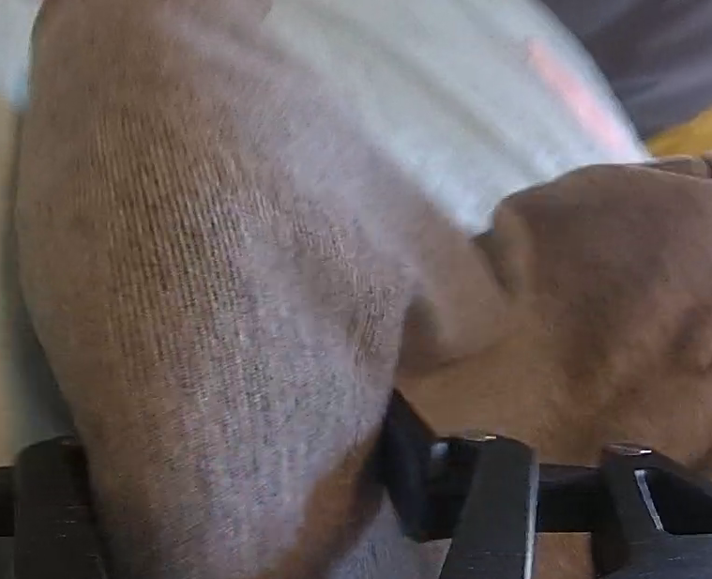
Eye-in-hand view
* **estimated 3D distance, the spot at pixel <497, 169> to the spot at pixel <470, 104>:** 5cm
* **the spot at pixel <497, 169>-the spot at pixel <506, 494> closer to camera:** the spot at pixel <506, 494>
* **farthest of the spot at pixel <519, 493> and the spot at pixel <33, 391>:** the spot at pixel <33, 391>
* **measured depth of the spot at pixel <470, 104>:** 41cm
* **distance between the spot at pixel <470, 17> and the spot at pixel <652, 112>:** 92cm
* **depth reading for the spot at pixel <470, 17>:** 49cm
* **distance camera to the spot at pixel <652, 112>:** 125cm
